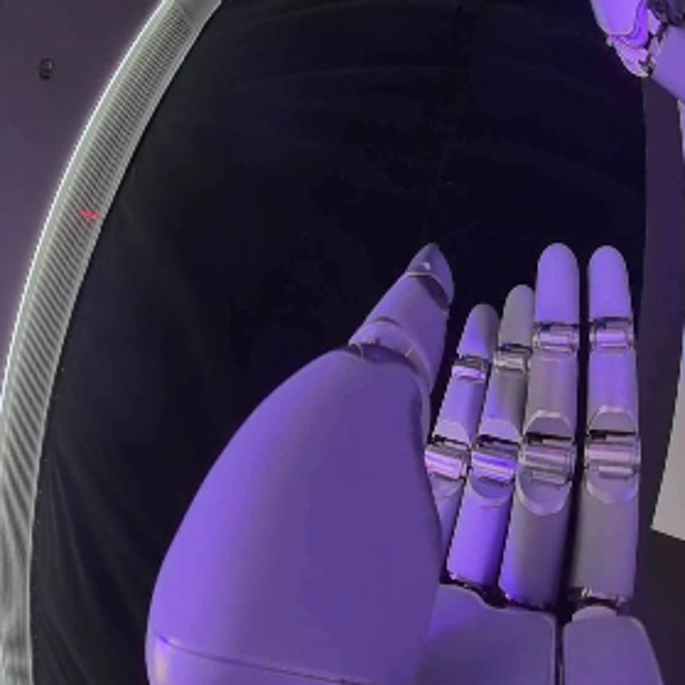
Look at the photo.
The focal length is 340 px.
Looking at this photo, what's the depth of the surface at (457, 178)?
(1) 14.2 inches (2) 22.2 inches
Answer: (2)
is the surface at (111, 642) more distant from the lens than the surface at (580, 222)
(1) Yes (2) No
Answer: (1)
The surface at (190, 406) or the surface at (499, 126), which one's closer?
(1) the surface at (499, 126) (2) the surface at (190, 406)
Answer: (1)
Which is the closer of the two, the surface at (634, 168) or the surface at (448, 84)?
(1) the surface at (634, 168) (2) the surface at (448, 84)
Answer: (1)
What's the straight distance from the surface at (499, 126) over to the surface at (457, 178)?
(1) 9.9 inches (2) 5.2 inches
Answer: (2)
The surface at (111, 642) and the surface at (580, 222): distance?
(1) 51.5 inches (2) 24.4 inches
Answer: (1)
